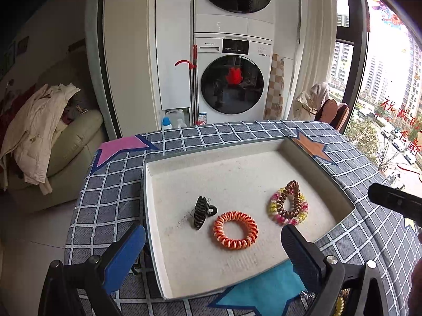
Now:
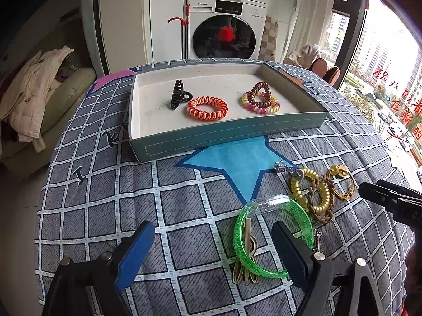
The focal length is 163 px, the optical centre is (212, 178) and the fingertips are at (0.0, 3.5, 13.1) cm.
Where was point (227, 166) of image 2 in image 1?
[257, 302]
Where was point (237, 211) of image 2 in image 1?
out of view
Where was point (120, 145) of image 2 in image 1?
[144, 276]
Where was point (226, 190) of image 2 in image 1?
out of view
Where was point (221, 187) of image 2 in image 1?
out of view
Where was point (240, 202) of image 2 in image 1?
out of view
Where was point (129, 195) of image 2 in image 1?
out of view
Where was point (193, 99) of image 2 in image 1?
[219, 218]
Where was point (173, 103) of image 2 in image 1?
[196, 222]
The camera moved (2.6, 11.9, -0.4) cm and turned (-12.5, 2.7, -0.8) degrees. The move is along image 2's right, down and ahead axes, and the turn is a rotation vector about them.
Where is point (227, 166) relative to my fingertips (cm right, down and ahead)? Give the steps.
Same point in image 1: (257, 302)
Lens distortion: too large to triangulate
Depth by eye ≈ 17.1 cm
Right of the camera = (x - centre x) × depth / focal length = (227 - 212) × 17.1 / 163 = 1.6 cm
Down from the camera = (y - centre y) × depth / focal length = (166 - 178) × 17.1 / 163 = -1.3 cm
From the fingertips = (right, down, depth) - fingertips = (1.6, -1.3, 17.1) - (0.0, 3.5, 13.1) = (1.6, -4.8, 4.0) cm
Would closing now pinch that exact spot? no
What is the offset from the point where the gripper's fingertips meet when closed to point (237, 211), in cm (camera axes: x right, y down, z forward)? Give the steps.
Same point in image 1: out of view, so can't triangulate
Depth by eye ≈ 14.4 cm
Right of the camera = (x - centre x) × depth / focal length = (237 - 212) × 14.4 / 163 = 2.2 cm
Down from the camera = (y - centre y) × depth / focal length = (211 - 178) × 14.4 / 163 = 2.9 cm
From the fingertips = (right, down, depth) - fingertips = (2.2, 2.9, 14.4) - (0.0, 3.5, 13.1) = (2.2, -0.6, 1.3) cm
Would closing now pinch that exact spot? maybe
